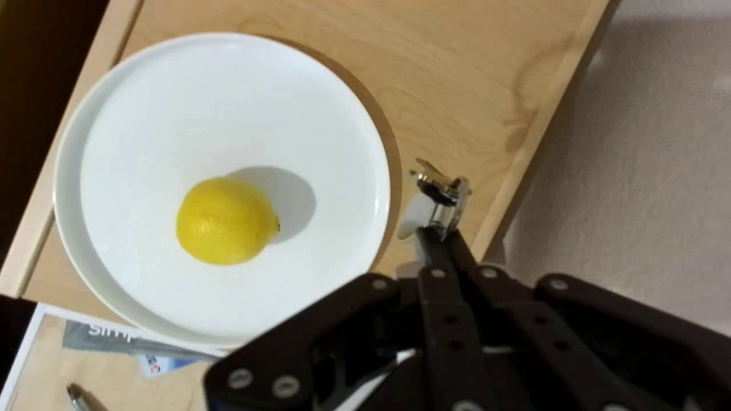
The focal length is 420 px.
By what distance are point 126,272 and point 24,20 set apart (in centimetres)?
22.7

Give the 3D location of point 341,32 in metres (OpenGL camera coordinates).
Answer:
(-0.023, 0.150, -0.358)

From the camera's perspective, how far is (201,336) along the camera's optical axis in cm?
36.8

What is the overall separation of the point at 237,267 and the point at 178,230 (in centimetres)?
7.7

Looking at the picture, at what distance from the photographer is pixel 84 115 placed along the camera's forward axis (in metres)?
0.306

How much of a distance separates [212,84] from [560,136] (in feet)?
1.173

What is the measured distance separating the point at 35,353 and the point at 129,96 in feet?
0.829

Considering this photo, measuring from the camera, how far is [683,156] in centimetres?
34.8

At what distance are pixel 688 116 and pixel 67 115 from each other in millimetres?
494

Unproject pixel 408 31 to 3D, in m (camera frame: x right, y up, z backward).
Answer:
(0.035, 0.157, -0.374)

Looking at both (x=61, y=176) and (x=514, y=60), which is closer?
(x=61, y=176)

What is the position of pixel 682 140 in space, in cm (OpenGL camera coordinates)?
(26.2, 5.6, -35.1)

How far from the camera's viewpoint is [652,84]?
0.382 metres

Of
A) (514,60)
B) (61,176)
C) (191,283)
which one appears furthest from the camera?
(514,60)

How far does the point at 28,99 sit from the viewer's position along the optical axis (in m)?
0.389

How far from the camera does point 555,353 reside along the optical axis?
86 mm

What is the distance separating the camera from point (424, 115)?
15.44 inches

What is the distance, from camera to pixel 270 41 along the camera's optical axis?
1.075ft

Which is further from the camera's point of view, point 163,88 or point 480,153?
point 480,153

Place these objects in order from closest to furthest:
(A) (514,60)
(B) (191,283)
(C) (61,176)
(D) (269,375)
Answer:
(D) (269,375) < (C) (61,176) < (B) (191,283) < (A) (514,60)

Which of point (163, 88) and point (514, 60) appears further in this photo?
point (514, 60)

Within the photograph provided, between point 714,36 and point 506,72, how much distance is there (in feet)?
0.538

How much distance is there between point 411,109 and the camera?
1.272 feet
